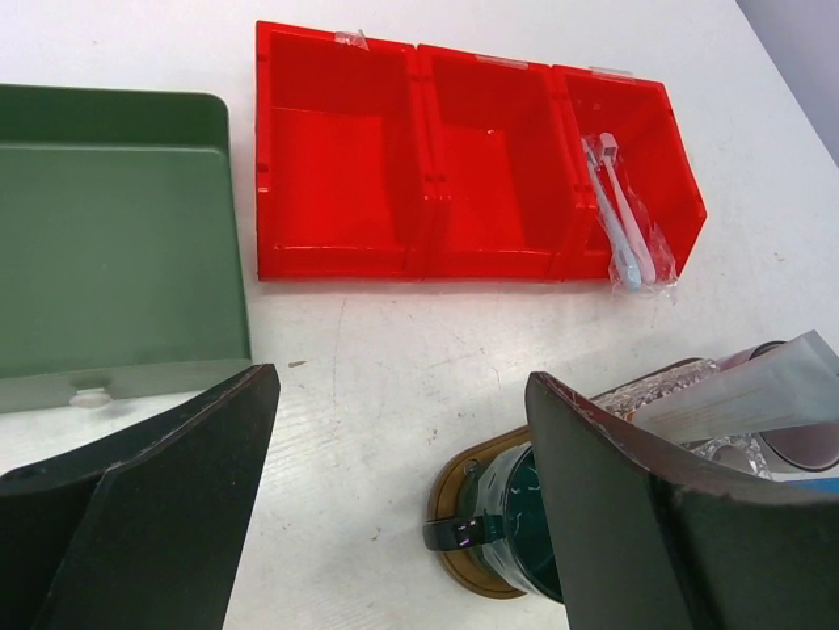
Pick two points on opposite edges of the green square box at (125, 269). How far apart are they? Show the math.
Real span ≈ 20.4 cm
Opposite edges: (125, 91), (125, 397)
Apparent span = 397 - 91 = 306 px
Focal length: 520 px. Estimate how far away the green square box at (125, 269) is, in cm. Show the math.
Depth = focal length * real span / apparent span = 520 * 20.4 / 306 = 34.7 cm
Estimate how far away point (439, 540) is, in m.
0.272
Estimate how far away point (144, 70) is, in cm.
41.4
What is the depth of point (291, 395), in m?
0.365
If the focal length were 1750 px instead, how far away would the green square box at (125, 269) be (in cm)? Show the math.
Depth = focal length * real span / apparent span = 1750 * 20.4 / 306 = 116.7 cm
